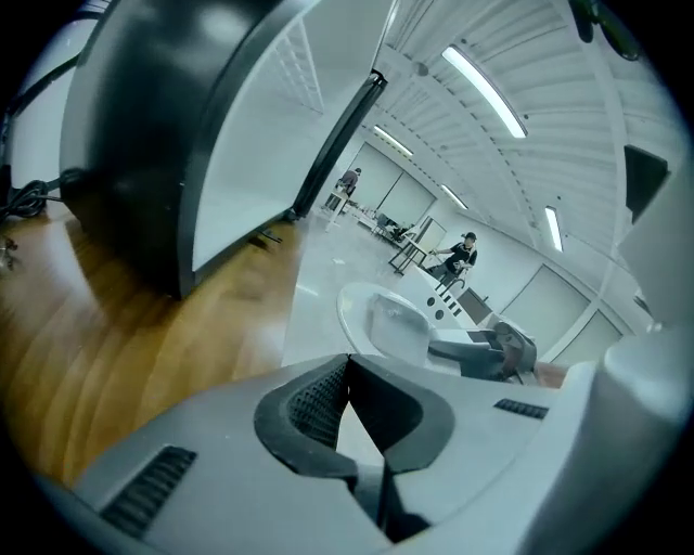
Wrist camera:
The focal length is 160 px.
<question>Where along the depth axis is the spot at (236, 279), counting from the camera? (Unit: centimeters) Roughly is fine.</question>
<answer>approximately 26 centimeters</answer>
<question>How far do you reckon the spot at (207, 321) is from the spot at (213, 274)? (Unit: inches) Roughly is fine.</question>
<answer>approximately 4 inches</answer>
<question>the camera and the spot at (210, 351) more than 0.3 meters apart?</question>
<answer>no</answer>
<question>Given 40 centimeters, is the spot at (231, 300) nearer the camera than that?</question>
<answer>yes</answer>
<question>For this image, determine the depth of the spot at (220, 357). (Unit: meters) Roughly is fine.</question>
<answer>approximately 0.16 meters</answer>
